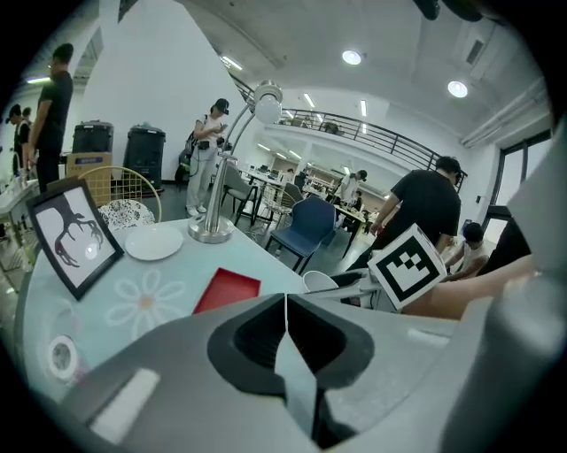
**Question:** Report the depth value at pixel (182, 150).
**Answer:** 2.02 m

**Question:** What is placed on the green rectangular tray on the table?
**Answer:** The rectangular tray on the table is red rather than green, and it appears to be empty.

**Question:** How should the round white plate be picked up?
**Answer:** Grip its rim gently, keeping it level.

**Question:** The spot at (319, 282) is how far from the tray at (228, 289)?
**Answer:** 0.19 m

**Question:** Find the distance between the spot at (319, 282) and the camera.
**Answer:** 0.25 m

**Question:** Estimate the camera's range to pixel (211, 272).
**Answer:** 0.27 m

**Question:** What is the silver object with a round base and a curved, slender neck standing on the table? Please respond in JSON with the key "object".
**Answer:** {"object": "desk lamp"}

